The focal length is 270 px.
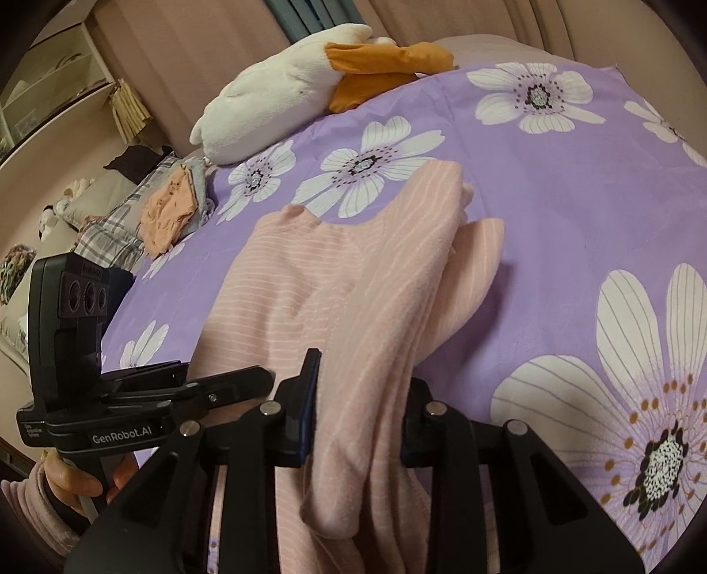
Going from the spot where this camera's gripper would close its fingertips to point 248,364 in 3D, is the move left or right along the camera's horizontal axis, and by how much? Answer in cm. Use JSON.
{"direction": "left", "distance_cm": 6.7}

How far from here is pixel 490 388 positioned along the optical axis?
0.407 feet

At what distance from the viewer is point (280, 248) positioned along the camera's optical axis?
0.196 meters

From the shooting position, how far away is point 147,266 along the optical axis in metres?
0.655

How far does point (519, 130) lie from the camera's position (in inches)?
10.70

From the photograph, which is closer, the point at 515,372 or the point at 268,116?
the point at 515,372

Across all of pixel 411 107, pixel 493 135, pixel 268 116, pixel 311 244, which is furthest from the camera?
pixel 268 116

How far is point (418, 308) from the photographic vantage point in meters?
0.091

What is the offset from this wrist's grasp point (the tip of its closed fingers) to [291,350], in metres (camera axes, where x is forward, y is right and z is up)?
(0.027, -0.039, -0.001)

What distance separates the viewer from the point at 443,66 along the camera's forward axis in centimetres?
41.0

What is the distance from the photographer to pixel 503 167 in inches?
9.36

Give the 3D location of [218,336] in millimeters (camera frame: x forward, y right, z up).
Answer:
(162, -91, -32)

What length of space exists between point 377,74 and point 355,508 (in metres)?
0.595

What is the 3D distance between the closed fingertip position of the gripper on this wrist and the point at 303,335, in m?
0.043

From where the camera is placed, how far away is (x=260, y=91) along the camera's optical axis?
41.9cm

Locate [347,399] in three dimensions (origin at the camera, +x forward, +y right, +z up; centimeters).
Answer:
(7.7, -0.2, -3.4)

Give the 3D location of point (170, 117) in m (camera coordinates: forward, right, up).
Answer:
(1.147, -1.162, 1.081)

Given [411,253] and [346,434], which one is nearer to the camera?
[346,434]

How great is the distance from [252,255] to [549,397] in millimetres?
217

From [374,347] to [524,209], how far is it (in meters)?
0.194

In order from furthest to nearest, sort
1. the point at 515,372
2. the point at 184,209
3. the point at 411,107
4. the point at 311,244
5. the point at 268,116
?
the point at 184,209 > the point at 268,116 > the point at 411,107 > the point at 311,244 > the point at 515,372

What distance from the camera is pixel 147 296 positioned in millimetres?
491

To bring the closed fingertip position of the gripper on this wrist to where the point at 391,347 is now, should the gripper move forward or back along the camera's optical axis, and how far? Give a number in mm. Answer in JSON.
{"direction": "back", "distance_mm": 44}

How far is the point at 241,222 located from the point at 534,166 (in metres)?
0.458

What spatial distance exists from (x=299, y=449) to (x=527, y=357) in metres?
0.125

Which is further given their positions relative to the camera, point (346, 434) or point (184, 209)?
point (184, 209)

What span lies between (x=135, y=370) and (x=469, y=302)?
235 mm
